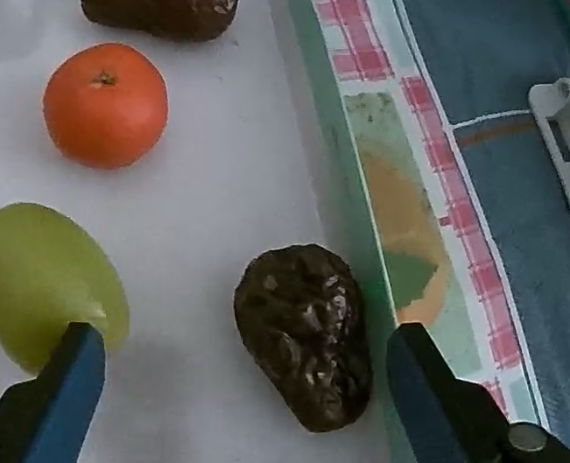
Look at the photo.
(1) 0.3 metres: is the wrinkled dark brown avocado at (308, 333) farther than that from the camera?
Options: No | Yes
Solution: No
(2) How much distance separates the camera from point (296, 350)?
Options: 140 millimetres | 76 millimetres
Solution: 140 millimetres
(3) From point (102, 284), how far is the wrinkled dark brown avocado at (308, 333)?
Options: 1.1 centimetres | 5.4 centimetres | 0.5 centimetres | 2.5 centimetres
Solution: 5.4 centimetres
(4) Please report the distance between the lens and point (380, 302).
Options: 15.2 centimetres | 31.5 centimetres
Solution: 15.2 centimetres
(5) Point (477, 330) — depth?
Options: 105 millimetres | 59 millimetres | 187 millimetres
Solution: 187 millimetres
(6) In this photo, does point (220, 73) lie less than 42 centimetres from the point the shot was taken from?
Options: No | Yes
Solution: Yes
